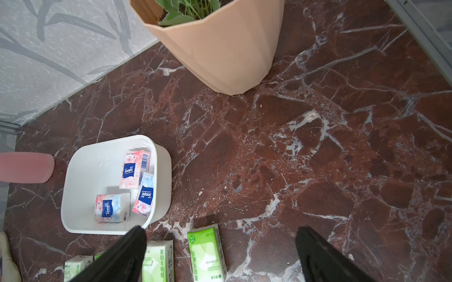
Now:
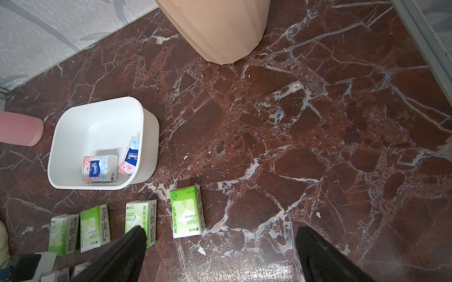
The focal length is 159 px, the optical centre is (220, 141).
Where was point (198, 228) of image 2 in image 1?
[220, 275]
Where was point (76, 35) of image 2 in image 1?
[84, 70]
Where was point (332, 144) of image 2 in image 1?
[358, 177]
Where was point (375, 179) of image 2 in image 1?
[411, 216]
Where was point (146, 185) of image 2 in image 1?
[161, 224]
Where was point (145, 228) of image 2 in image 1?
[163, 273]
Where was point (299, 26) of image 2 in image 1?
[309, 53]
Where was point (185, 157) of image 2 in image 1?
[200, 193]
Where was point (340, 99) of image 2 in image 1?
[361, 129]
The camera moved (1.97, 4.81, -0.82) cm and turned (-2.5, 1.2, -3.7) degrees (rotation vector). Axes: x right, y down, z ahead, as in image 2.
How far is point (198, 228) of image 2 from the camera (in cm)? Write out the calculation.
Match in image 1: (220, 275)
Lens distortion: small, but non-square pixels can throw off triangulation
Depth by eye ≈ 26.0 cm
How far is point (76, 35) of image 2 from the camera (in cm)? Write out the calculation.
Match in image 1: (84, 70)
Lens distortion: small, but non-square pixels can throw off triangulation
Depth by eye ≈ 49.2 cm
